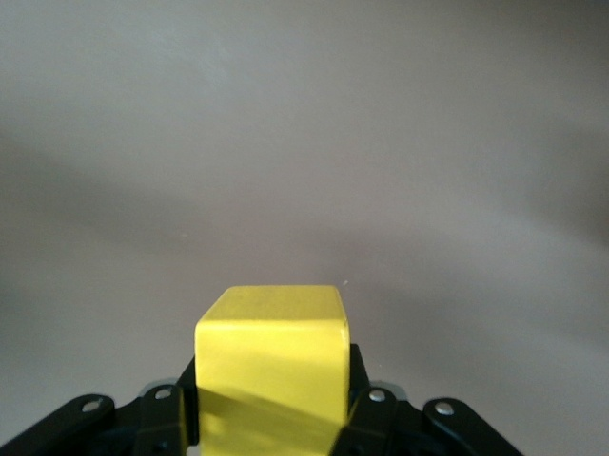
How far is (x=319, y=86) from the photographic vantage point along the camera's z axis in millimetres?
346

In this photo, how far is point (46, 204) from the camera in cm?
38.2

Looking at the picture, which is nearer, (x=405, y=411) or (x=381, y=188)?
(x=405, y=411)

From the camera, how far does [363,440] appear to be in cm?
8.9

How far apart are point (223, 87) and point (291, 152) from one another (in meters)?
0.089

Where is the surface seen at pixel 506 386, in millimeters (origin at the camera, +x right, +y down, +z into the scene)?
(217, 171, 396)

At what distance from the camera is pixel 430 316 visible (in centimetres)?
38.5

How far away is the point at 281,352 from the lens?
11.7 cm

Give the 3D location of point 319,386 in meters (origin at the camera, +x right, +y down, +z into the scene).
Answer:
(0.004, 0.050, 0.117)

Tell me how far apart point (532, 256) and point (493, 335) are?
93mm

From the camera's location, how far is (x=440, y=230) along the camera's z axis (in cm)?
36.7

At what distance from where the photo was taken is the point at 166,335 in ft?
1.328

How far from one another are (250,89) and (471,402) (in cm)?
40.4

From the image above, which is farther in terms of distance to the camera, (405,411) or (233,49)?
(233,49)

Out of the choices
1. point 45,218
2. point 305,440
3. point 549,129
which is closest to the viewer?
point 305,440

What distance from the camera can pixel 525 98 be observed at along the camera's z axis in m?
0.338

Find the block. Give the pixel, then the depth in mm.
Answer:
(271, 361), 117 mm

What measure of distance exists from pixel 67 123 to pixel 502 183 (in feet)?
1.424
